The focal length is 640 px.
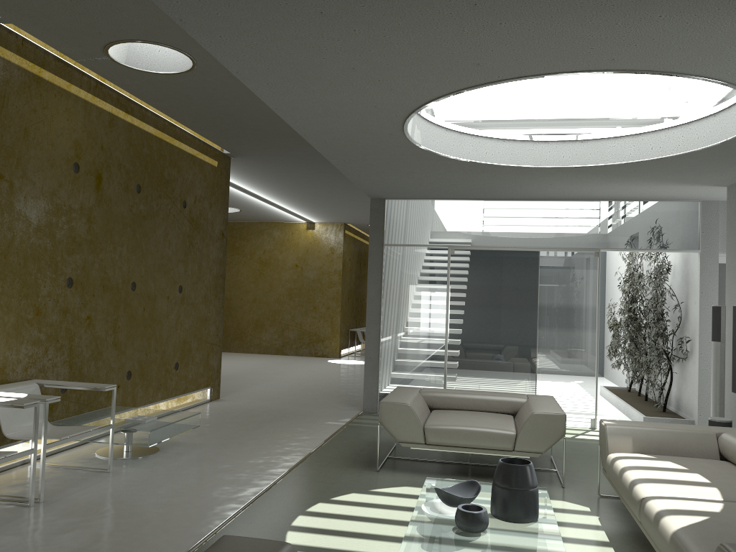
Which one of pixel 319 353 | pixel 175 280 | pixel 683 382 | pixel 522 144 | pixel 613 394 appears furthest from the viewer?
pixel 319 353

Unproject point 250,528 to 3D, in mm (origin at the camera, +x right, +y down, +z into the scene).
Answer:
(-702, 1509, 3808)

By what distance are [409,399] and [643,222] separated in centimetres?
398

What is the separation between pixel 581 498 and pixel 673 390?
431cm

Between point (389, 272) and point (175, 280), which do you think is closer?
point (175, 280)

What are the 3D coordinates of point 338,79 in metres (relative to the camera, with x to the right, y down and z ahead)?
(-0.17, -1.18, 3.81)

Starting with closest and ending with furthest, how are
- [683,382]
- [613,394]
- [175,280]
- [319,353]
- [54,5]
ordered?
1. [54,5]
2. [175,280]
3. [683,382]
4. [613,394]
5. [319,353]

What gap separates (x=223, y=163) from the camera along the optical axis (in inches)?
337

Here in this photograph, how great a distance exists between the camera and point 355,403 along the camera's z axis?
28.4ft

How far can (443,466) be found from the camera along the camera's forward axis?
215 inches

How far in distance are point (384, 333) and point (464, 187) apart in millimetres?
2106

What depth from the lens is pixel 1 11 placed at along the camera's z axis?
4.42 m

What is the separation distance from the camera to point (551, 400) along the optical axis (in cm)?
556

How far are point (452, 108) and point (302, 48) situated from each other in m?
2.10

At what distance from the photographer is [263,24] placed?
3091 millimetres

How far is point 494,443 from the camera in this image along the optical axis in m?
5.00

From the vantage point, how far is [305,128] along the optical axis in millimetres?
4921

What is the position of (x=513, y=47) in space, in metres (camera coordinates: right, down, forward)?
(0.74, -1.17, 3.25)

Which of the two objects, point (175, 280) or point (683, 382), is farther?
point (683, 382)

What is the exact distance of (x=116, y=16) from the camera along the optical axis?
444 cm

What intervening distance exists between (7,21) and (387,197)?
450 centimetres

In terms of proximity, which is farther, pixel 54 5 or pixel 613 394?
pixel 613 394

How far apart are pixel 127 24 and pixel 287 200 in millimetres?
7791
